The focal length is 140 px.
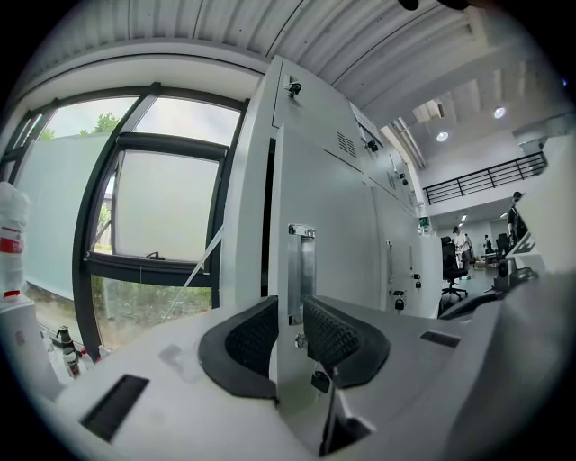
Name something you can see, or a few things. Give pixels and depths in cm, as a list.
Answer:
- door (333, 208): 20.2 cm

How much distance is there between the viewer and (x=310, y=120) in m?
0.252

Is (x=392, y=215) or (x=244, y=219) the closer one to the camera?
(x=244, y=219)

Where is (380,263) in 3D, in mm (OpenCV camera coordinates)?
(212, 79, 280)

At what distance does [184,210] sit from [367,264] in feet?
3.326

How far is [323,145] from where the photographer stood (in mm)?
253

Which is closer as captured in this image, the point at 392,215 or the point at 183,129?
the point at 392,215

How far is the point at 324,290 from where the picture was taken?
0.159 meters

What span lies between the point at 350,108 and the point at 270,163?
1.711 ft

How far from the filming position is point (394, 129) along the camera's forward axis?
3.299m

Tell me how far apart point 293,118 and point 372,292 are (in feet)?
1.234

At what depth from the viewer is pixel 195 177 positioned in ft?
2.653

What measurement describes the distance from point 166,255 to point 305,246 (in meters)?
0.976

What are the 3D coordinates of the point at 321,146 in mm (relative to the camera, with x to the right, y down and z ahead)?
(65, -171, 248)

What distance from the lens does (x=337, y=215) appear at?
0.204 meters

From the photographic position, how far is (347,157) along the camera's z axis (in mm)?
296

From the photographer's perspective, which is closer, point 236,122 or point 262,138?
point 262,138

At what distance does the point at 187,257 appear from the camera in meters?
0.744
